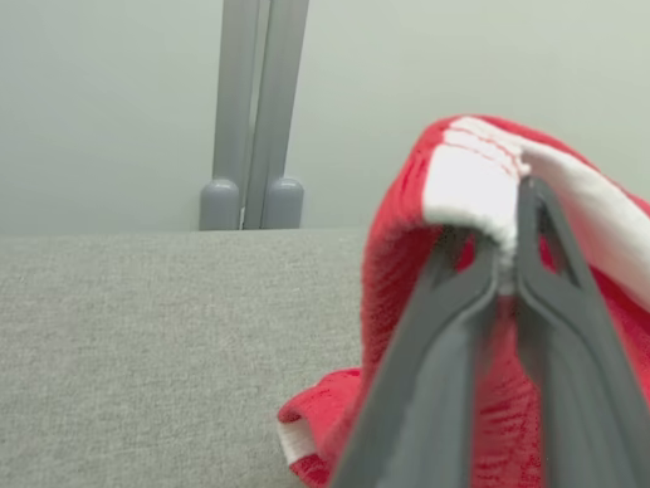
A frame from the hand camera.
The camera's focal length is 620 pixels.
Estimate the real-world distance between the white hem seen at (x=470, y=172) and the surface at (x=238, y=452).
Around 0.220 m
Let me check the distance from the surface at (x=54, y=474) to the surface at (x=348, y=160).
Around 0.531 m
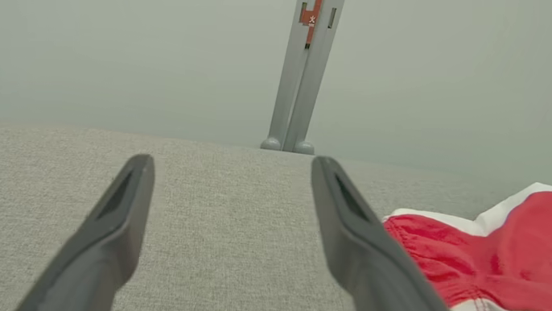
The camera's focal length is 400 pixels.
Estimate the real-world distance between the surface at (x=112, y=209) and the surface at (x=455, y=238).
Around 0.305 m
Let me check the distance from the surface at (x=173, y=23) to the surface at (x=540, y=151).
Around 0.808 m
